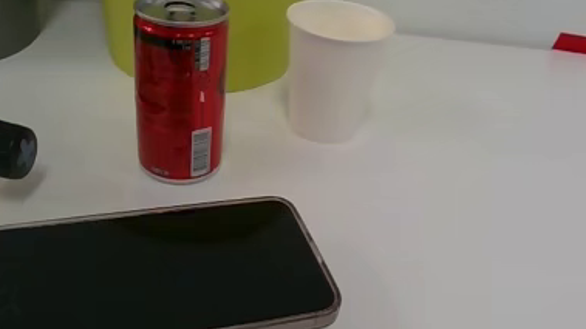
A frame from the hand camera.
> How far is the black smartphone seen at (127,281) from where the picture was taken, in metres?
About 0.254 m.
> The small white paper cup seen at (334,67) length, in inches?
About 3.9 in.
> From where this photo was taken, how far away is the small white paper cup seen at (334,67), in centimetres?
About 38.6 cm.
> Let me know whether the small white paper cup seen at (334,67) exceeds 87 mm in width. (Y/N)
N.
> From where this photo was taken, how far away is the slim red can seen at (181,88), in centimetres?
About 33.1 cm.
